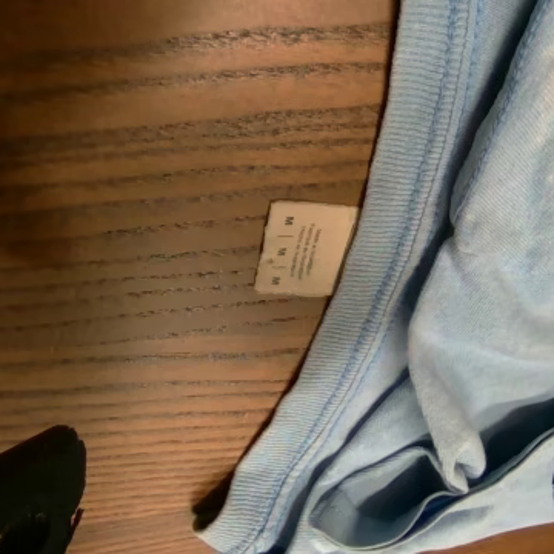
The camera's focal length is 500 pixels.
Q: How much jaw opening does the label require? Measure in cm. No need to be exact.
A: 2 cm.
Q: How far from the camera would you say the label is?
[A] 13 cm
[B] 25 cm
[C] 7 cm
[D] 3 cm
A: A
